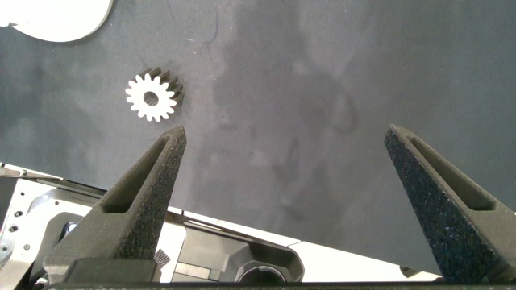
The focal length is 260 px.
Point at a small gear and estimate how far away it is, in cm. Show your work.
Pixel: (155, 89)
Edge pixels: (137, 76), (173, 112)
Size in pixels = sqrt((173 - 137)^2 + (112 - 76)^2) = 51 px
Actual size: about 4.7 cm
Depth = focal length * actual size / size in pixels = 260 * 4.7 / 51 = 24.0 cm
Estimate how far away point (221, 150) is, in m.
0.32
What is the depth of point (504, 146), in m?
0.31
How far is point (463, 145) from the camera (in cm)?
31.0
